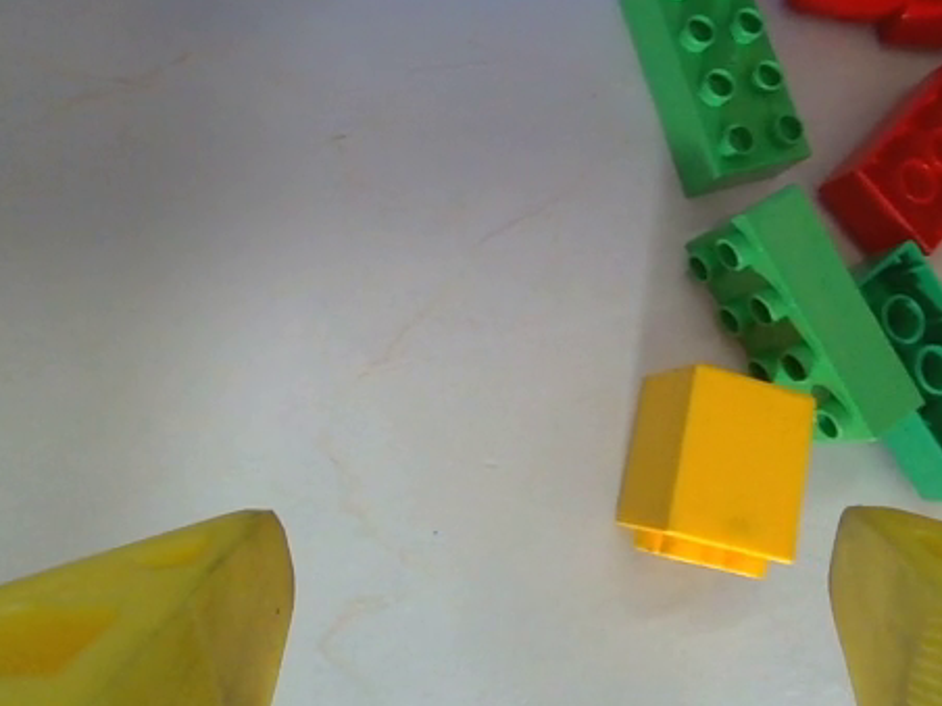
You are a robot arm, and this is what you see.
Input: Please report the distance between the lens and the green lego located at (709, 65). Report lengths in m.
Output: 0.222
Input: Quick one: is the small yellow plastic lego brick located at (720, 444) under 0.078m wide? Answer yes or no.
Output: Yes.
